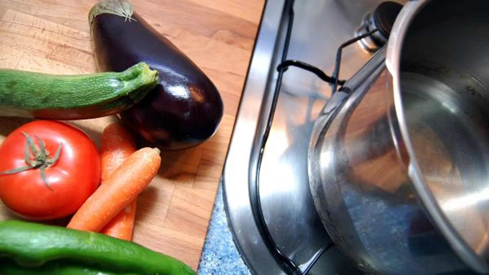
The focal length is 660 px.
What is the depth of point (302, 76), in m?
0.782
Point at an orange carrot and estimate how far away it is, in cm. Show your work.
Position in the image: (111, 162)
Edges: (115, 123), (122, 239)
Size in the image = sqrt((122 - 115)^2 + (239 - 123)^2) = 116 px
Physical size ≈ 11.7 cm
Distance = focal length * physical size / size in the image = 660 * 11.7 / 116 = 66.6 cm
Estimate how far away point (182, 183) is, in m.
0.686
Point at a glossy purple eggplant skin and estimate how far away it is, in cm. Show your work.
Position in the image: (174, 91)
Edges: (102, 14), (206, 139)
Size in the image = sqrt((206 - 102)^2 + (139 - 14)^2) = 163 px
Physical size ≈ 16.4 cm
Distance = focal length * physical size / size in the image = 660 * 16.4 / 163 = 66.4 cm
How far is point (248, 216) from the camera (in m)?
0.707
